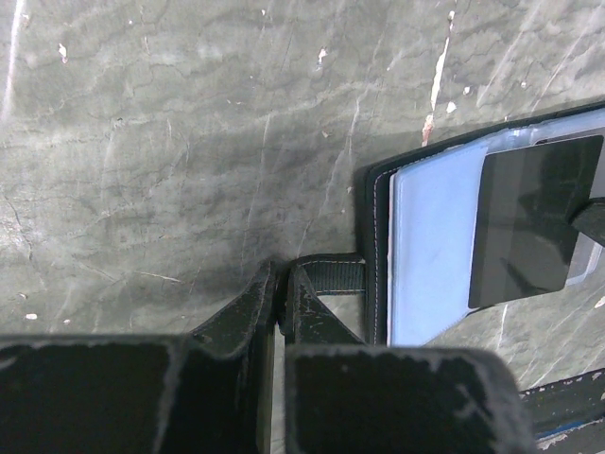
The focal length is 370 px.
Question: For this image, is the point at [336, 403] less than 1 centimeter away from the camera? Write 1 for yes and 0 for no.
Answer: 0

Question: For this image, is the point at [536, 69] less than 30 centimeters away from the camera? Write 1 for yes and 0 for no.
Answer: 1

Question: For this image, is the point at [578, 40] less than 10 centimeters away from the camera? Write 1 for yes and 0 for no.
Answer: 0

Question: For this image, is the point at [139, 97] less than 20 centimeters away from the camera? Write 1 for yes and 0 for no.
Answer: 1

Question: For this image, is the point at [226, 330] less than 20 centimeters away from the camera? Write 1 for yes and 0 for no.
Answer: 1

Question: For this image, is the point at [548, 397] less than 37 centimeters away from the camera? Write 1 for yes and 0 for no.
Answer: 1

